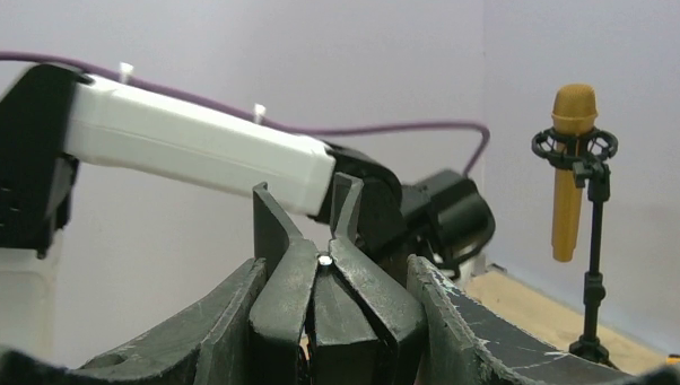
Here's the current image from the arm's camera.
In this image, the depth of point 664,58 is roughly 591 mm.
distance from point 625,61 to point 95,218 is roughly 731 mm
A straight line from point 669,93 to point 386,278 would be 627 mm long.
A straight line from point 373,217 to point 31,370 would be 346 mm long.
Comparing point 95,218 and point 373,217, the smaller distance from the camera belongs to point 373,217.
The range from the camera to point 625,61 is 637 mm.
